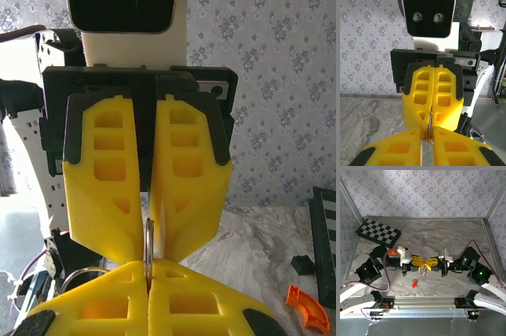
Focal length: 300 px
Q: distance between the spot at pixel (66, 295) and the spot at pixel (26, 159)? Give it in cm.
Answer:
42
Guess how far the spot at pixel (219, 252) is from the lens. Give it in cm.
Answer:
65
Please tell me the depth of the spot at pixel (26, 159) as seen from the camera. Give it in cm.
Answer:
44
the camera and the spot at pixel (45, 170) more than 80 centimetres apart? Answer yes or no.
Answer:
no
